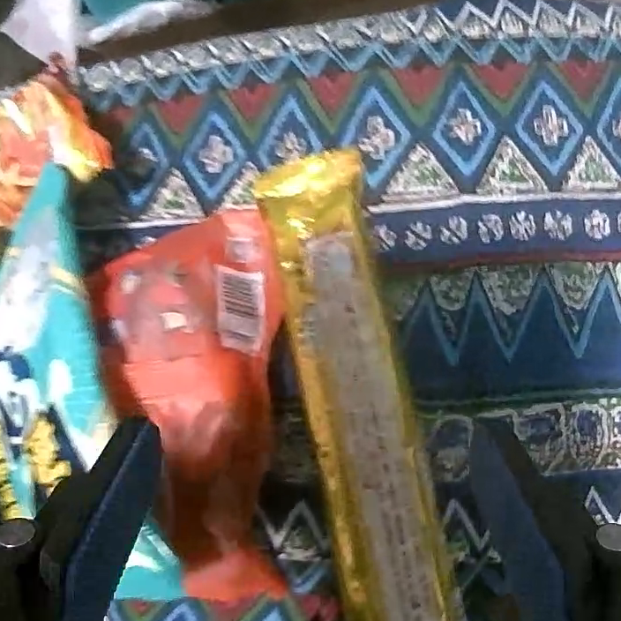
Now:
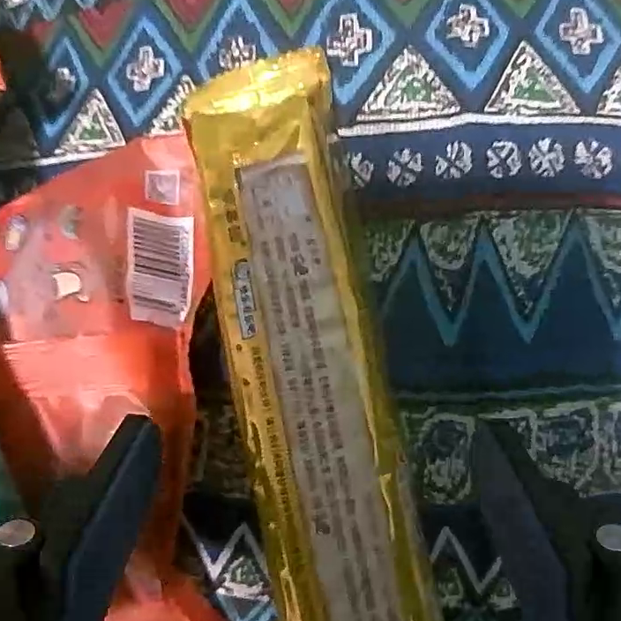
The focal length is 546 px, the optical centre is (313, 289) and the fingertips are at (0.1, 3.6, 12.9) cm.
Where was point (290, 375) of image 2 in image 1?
[345, 382]
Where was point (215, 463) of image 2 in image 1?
[279, 457]
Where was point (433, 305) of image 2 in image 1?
[441, 337]
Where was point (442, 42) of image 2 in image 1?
[445, 140]
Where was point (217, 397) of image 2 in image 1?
[284, 405]
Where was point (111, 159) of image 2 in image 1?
[201, 227]
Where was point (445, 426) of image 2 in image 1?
[452, 424]
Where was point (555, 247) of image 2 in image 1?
[528, 292]
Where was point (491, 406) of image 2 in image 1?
[485, 407]
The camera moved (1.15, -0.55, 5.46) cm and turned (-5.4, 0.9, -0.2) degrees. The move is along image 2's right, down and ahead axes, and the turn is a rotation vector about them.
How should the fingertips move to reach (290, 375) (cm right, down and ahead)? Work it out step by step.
Same point in image 1: (345, 382)
Lens distortion: small
Corrected for the turn = (345, 382) rotated by (5.4, -0.9, 0.2) degrees = (336, 330)
Parallax in x = 336 − 290 = 46 px
Pixels from centre = 336 − 313 = 23 px
Depth = (focal length × move right − pixels from centre × move ahead) ÷ parallax = (546 × 1.15 − 23 × 5.46) ÷ 46 = (627.9 − 125.58) ÷ 46 = 502.32 ÷ 46 = 10.9 cm
Right of the camera = (x − centre x) × depth ÷ focal length = (290 − 313) × 10.9 ÷ 546 = -0.5 cm
Down from the camera = (y − centre y) × depth ÷ focal length = (375 − 289) × 10.9 ÷ 546 = 1.7 cm
Offset = (right, down, depth) − fingertips = (-0.5, 1.7, 10.9) − (0.1, 3.6, 12.9) = (-0.6, -1.9, -2.0) cm
If I closed now, would that point be between the fingertips? no
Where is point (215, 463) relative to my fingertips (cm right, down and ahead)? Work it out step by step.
Same point in image 1: (279, 457)
Lens distortion: small
Corrected for the turn = (279, 457) rotated by (5.4, -0.9, 0.2) degrees = (271, 402)
Parallax in y = 402 − 463 = -61 px
Pixels from centre = 402 − 289 = 113 px
Depth = (focal length × move down − pixels from centre × move ahead) ÷ parallax = (546 × (-0.55) − 113 × 5.46) ÷ (-61) = (-300.3 − 616.98) ÷ (-61) = -917.28 ÷ (-61) = 15.0 cm
Right of the camera ≈ -2.8 cm
Down from the camera ≈ 5.0 cm
Offset = (right, down, depth) − fingertips = (-2.8, 5.0, 15.0) − (0.1, 3.6, 12.9) = (-2.9, 1.4, 2.1) cm
If I closed now, would that point be between the fingertips? no
